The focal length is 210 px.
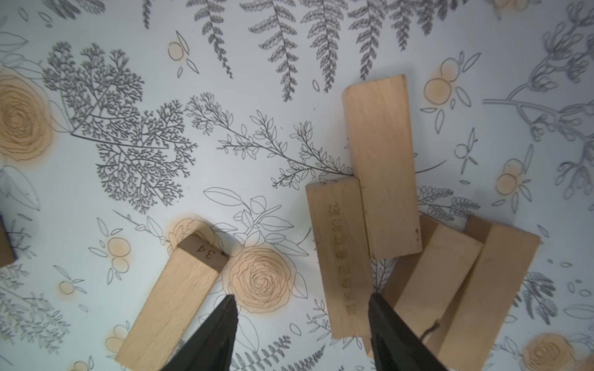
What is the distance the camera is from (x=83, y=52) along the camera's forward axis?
0.10m

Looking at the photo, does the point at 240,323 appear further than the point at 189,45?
Yes

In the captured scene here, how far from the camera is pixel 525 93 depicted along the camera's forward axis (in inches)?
3.98

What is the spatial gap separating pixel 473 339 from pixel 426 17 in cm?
15.2

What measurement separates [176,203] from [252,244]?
0.05 m

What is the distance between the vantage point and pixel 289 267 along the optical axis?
0.391ft

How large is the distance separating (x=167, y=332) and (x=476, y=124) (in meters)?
0.19

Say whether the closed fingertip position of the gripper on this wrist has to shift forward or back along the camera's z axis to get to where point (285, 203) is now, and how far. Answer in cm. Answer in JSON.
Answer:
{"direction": "forward", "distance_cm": 1.8}

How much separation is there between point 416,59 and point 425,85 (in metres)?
0.01

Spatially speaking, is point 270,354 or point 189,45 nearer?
point 189,45

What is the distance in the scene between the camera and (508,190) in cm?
10.9

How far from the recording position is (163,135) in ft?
0.36

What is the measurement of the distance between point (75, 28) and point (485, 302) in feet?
0.79

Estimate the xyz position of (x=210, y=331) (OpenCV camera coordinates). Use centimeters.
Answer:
(-3.1, 4.7, 7.2)

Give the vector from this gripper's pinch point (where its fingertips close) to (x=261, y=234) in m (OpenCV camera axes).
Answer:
(-0.022, -0.026, 0.021)

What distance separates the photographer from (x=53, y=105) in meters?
0.11

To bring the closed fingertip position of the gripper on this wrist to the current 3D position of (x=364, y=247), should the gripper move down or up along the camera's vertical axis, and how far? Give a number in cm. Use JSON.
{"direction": "up", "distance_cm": 2.3}

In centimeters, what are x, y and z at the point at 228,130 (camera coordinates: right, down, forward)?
(-3.7, -2.7, 10.7)

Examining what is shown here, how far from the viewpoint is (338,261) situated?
10.4cm

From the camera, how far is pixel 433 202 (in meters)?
0.11

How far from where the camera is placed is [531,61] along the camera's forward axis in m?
0.10

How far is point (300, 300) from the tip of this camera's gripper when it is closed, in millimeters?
30

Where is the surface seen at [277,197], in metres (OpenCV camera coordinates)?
(-0.012, 0.005, 0.113)

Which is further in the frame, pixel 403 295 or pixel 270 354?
pixel 270 354

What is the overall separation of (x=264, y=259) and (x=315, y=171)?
5.5cm
